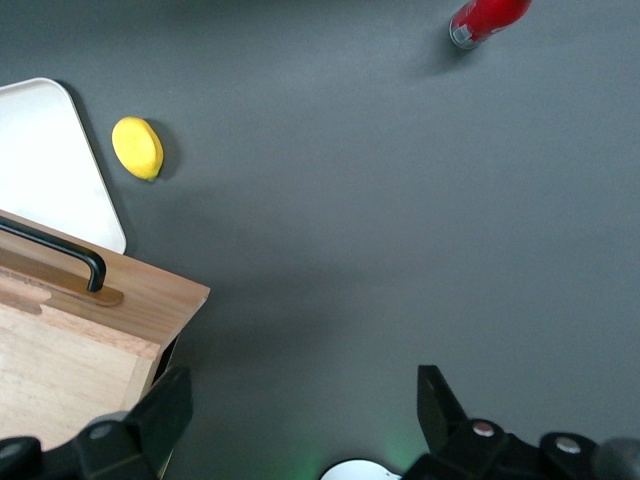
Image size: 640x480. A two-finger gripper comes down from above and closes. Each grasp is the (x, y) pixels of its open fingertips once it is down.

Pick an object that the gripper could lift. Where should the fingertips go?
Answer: [[114, 155], [169, 132]]

